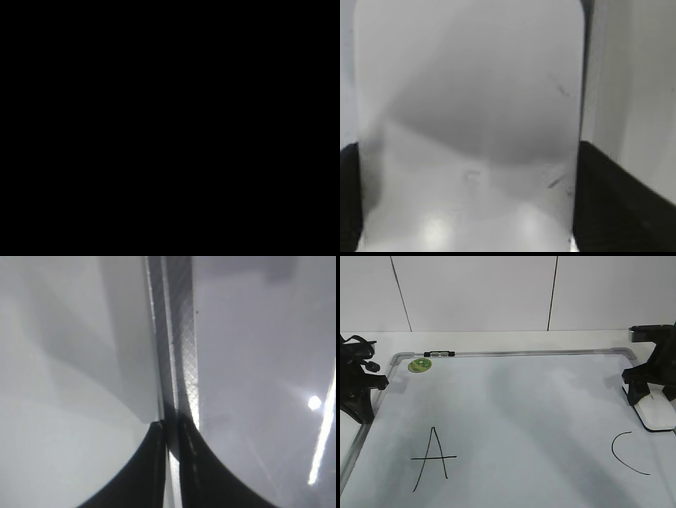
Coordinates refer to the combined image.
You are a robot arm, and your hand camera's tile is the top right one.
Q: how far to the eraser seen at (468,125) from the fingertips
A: 0.024 meters
